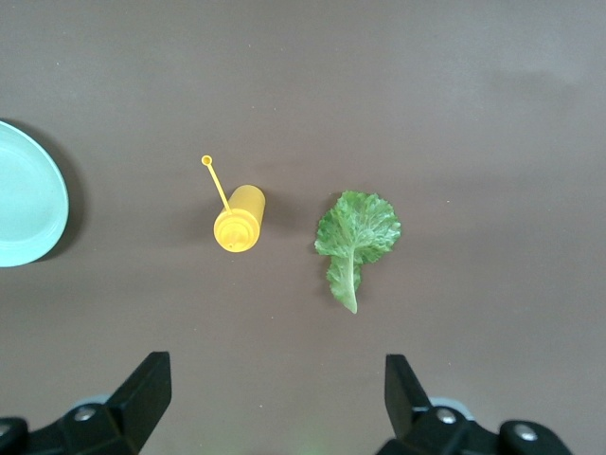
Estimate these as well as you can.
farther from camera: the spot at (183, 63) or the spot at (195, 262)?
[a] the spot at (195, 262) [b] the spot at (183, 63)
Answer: a
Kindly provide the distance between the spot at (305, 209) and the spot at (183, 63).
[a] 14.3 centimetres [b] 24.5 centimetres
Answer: b
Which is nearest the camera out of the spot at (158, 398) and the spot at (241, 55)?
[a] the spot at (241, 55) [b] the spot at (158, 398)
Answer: b
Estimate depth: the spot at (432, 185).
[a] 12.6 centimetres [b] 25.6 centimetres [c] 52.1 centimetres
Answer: c
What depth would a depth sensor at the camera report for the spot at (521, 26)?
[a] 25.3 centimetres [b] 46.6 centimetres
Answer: b
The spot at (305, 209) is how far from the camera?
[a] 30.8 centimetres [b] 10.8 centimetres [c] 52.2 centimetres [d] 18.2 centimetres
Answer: c
